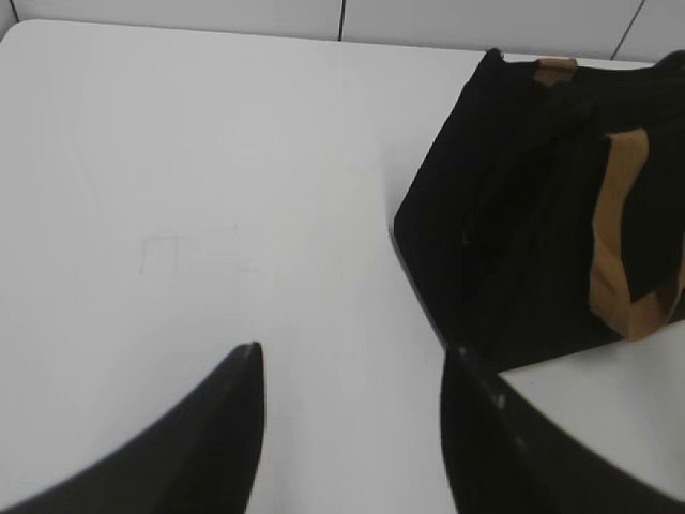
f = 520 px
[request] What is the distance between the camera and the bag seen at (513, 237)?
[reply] 337 millimeters
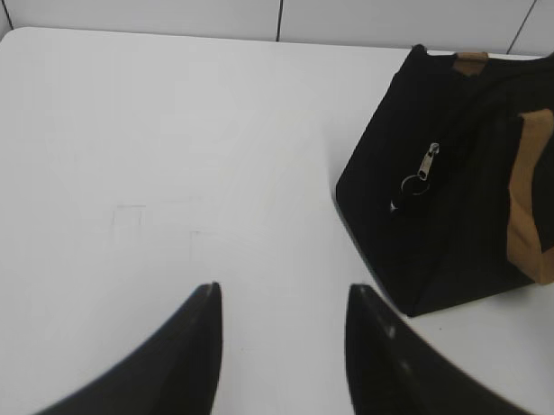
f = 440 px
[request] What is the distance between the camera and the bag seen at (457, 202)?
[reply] 318 millimeters
